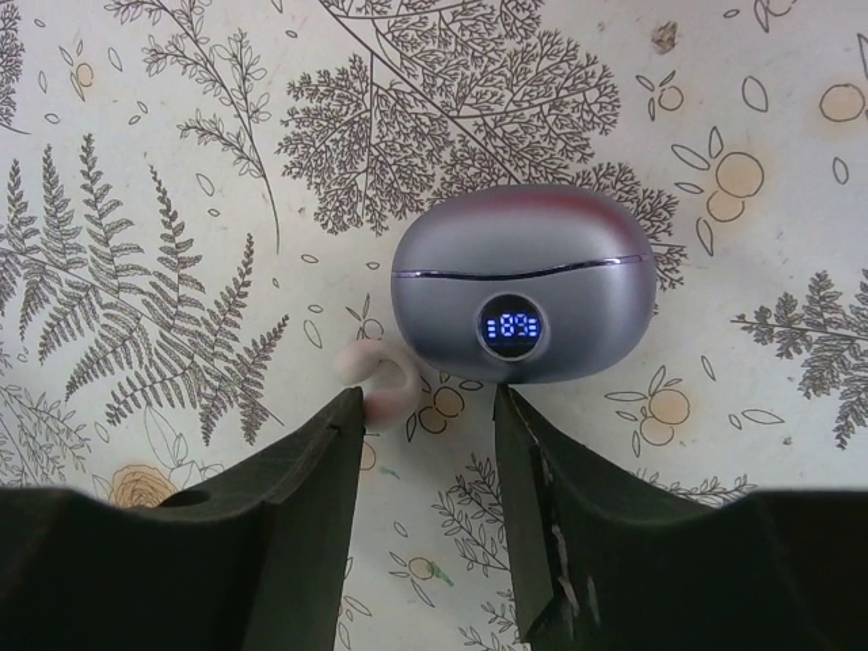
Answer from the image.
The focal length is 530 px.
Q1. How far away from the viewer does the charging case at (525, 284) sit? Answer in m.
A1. 0.117 m.

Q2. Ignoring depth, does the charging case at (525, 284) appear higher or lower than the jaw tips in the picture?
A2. Higher.

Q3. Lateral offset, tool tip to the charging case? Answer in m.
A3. Right: 0.021 m.

